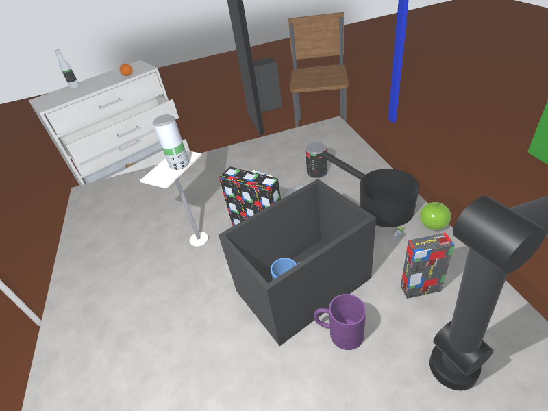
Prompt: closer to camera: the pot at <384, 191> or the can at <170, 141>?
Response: the can

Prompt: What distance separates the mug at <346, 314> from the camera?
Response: 0.858 meters

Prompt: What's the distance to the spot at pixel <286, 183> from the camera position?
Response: 1.305 meters

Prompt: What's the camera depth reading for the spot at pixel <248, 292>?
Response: 0.853 meters

